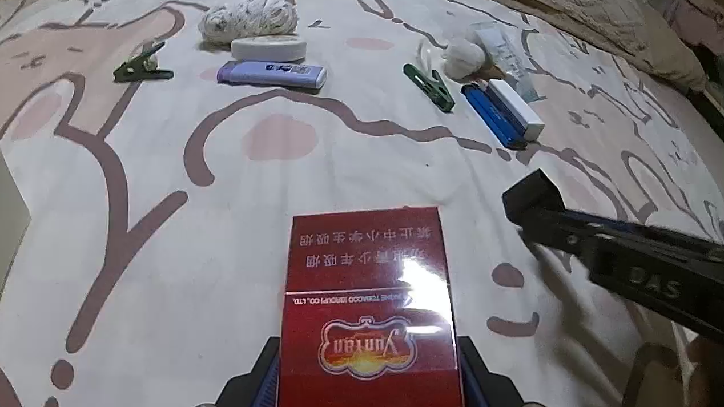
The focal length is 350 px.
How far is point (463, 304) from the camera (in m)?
0.150
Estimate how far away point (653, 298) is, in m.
0.087
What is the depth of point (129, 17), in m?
0.259
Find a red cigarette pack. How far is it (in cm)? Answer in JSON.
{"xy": [367, 298], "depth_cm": 11.1}
